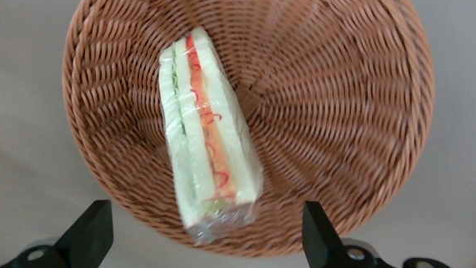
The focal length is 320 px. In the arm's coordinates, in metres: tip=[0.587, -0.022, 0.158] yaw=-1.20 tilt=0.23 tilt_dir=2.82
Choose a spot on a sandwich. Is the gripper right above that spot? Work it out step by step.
Sandwich: at (207, 139)
Where the gripper would land: (224, 160)
Gap right in the image ≈ -0.014 m
Gap up in the image ≈ 0.009 m
Image right, in the arm's axes = (cos(yaw), sin(yaw)) = (cos(-1.20), sin(-1.20)) = (0.362, -0.932)
Image up, in the arm's axes = (-sin(yaw), cos(yaw)) = (0.932, 0.362)
Move = gap right × image right + gap up × image up = -0.014 × (0.362, -0.932) + 0.009 × (0.932, 0.362) = (0.003, 0.016) m
Goal = tip + move = (0.587, -0.022) + (0.003, 0.016) = (0.590, -0.006) m
Distance to move = √(0.003² + 0.016²) = 0.016 m
Lined up (within 0.02 m)? 0.016 < 0.02, so yes
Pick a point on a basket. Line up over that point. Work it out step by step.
Basket: at (323, 64)
Where the gripper would land: (224, 160)
Gap right in the image ≈ 0.069 m
Gap up in the image ≈ 0.041 m
Image right, in the arm's axes = (cos(yaw), sin(yaw)) = (cos(-1.20), sin(-1.20)) = (0.362, -0.932)
Image up, in the arm's axes = (-sin(yaw), cos(yaw)) = (0.932, 0.362)
Move = gap right × image right + gap up × image up = 0.069 × (0.362, -0.932) + 0.041 × (0.932, 0.362) = (0.063, -0.049) m
Goal = tip + move = (0.587, -0.022) + (0.063, -0.049) = (0.650, -0.071) m
Distance to move = √(0.063² + (-0.049)²) = 0.080 m
Lined up before the move (within 0.02 m)? 0.080 ≥ 0.02, so no
